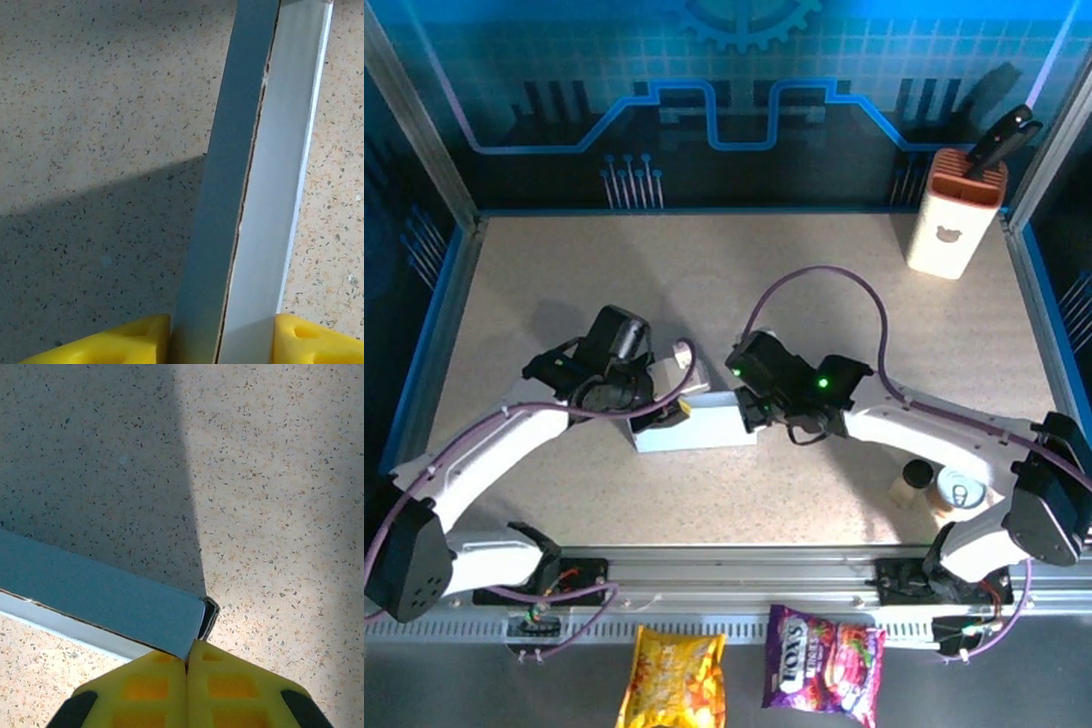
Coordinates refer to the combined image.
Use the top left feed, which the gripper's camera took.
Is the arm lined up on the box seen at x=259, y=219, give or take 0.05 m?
Yes

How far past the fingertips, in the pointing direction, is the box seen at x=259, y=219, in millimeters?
6 mm ahead.

